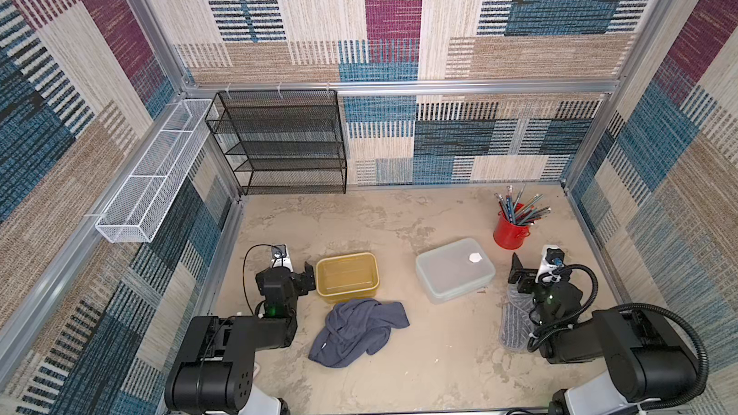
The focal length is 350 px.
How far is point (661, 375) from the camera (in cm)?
45.1
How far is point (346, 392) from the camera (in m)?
0.816
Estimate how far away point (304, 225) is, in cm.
113.7
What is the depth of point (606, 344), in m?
0.513
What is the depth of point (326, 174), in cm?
121.8
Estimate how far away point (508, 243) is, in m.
1.082
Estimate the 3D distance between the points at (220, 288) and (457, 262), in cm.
67.9
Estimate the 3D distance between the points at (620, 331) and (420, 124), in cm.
78.2
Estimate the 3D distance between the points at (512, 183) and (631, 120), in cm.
40.7
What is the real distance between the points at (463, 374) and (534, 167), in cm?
75.2
